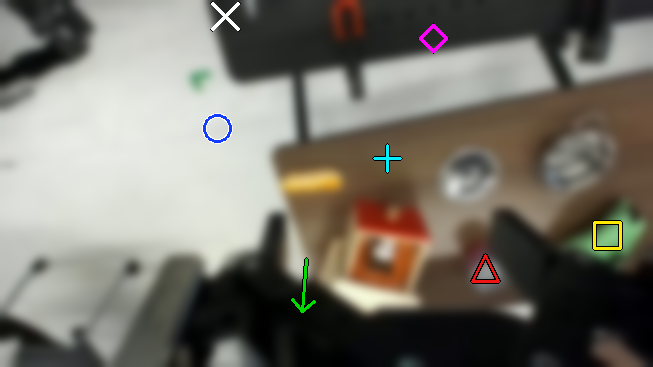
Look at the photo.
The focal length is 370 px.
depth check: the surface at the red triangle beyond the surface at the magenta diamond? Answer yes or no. Yes
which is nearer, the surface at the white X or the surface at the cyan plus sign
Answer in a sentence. The nearer to the camera, of the surface at the white X and the surface at the cyan plus sign, is the surface at the white X.
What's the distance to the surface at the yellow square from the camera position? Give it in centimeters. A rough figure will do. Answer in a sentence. The photo places the surface at the yellow square at a depth of 60 cm.
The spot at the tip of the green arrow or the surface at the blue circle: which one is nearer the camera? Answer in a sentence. In the comparison between the spot at the tip of the green arrow and the surface at the blue circle, the closer to the camera is the spot at the tip of the green arrow.
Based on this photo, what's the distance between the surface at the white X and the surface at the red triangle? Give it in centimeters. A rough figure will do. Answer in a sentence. A string stretched from the surface at the white X to the surface at the red triangle would measure 55 cm.
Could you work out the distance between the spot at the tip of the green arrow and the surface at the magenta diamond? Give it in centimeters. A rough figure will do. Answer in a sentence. As the crow flies, the spot at the tip of the green arrow to the surface at the magenta diamond is 44 cm.
